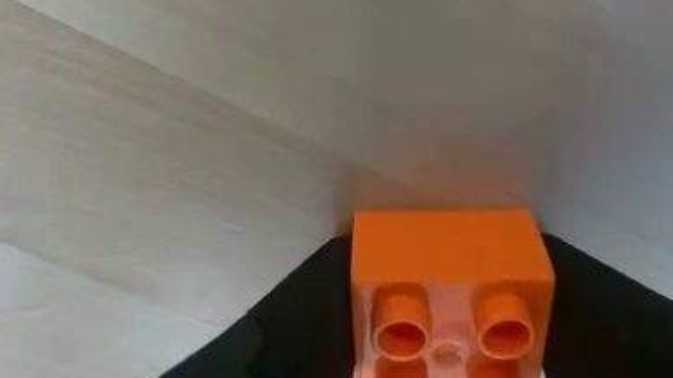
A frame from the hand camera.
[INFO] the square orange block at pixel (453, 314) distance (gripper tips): 22mm
